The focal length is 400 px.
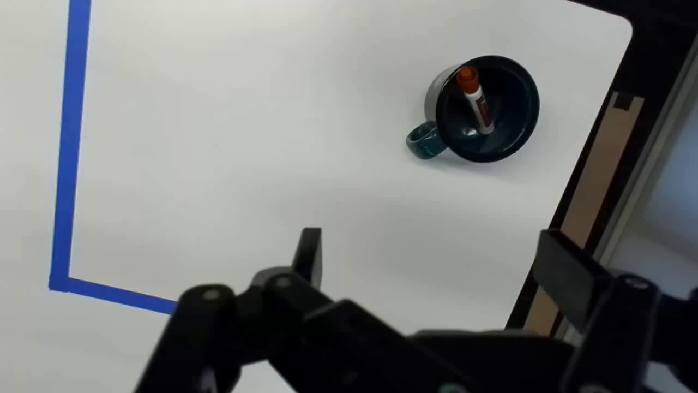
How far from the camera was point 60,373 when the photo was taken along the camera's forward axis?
1.938 ft

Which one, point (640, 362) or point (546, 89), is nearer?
point (640, 362)

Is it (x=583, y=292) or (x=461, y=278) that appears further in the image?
(x=461, y=278)

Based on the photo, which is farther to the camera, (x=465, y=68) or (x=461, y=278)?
(x=461, y=278)

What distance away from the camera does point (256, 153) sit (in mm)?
495

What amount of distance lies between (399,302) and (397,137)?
0.230 metres

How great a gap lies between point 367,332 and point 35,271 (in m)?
0.629

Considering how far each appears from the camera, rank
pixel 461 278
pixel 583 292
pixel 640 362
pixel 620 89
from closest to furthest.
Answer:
1. pixel 640 362
2. pixel 583 292
3. pixel 461 278
4. pixel 620 89

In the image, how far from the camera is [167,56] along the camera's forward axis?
46.1 centimetres

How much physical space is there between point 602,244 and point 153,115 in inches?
52.07

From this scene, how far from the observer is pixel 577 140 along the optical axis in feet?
1.609

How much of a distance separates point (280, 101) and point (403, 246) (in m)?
0.244

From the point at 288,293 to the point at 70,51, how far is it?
50.3 cm

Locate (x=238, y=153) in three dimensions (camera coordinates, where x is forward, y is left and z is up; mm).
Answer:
(494, 139, 55)

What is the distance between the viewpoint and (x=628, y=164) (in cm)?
120.7

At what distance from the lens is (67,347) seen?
57.8 cm

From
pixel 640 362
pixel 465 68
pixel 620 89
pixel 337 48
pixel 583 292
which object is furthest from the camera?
pixel 620 89

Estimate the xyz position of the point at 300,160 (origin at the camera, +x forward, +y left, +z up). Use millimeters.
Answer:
(497, 63, 47)

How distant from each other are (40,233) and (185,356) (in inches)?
22.71

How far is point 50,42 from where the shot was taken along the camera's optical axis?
457mm

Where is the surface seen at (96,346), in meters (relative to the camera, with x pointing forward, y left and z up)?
(0.577, 0.367, -0.214)

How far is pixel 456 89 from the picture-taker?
0.402 meters

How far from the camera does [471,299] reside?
55.6 centimetres
